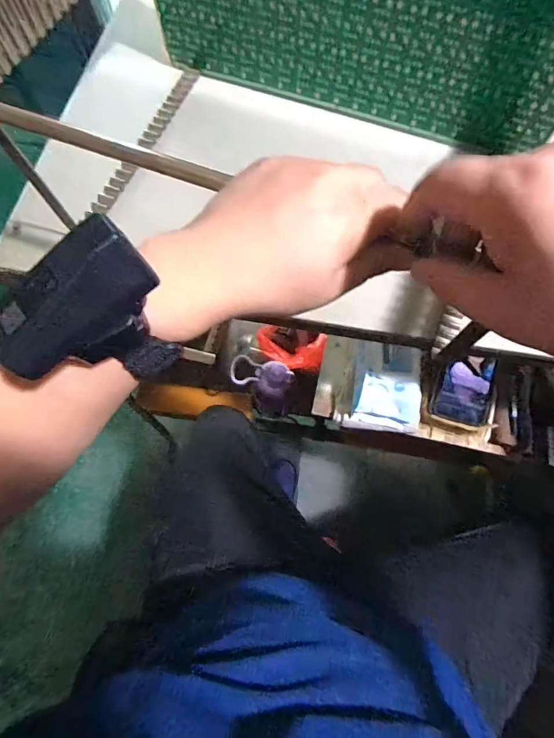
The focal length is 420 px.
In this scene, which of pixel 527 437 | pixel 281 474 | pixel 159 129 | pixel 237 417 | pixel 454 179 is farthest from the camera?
pixel 281 474

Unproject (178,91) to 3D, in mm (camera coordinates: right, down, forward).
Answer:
(-132, -372, 555)

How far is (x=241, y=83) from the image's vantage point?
0.56 metres

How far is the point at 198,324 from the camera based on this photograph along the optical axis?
0.715ft

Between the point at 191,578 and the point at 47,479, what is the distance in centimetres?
37.0

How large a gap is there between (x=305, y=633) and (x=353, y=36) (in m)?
0.59

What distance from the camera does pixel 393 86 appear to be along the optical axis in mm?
491

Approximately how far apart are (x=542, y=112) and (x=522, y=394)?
0.37 meters

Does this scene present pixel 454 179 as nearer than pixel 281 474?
Yes

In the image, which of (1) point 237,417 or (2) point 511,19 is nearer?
(2) point 511,19

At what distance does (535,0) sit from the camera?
379mm

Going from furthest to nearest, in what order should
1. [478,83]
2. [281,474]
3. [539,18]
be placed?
[281,474]
[478,83]
[539,18]

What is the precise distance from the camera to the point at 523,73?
43.0 cm

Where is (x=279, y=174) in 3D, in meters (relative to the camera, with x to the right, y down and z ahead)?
(0.001, -0.104, 0.222)

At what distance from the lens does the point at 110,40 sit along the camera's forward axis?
59.9 centimetres

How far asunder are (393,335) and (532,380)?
1.039ft

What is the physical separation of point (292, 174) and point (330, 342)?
19.02 inches

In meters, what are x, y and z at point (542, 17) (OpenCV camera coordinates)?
(0.247, -0.327, 0.386)

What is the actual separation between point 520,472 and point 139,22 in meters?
0.88

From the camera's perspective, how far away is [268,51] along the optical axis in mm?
510

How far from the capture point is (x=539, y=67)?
0.42m

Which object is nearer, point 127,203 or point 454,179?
point 454,179

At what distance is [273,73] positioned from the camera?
1.746 ft
